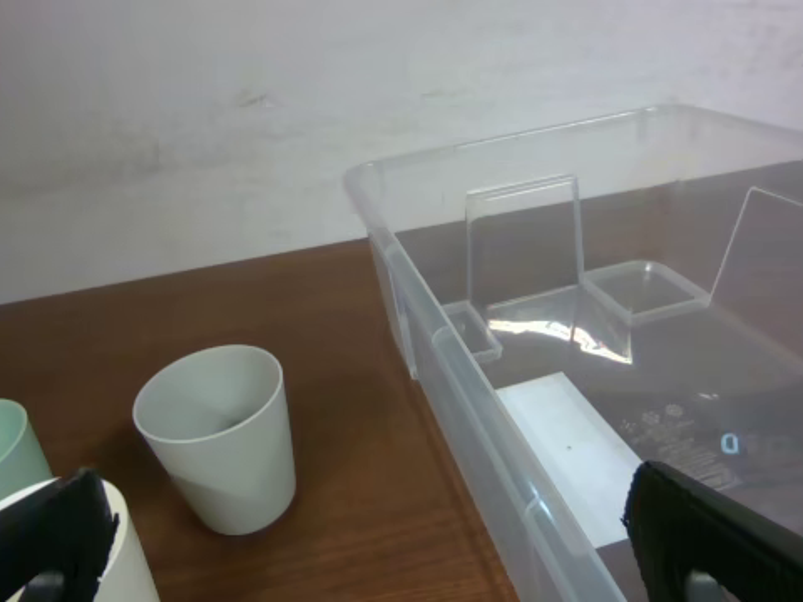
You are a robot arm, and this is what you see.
Does the white cup @ (211,402) lie left or right of the jaws?
[1] left
[2] right
1

What is the depth gap between the gripper fingertips and the white cup @ (211,402), along the approach direction only?
[1] 0.19 m
[2] 0.43 m
[3] 0.29 m
1

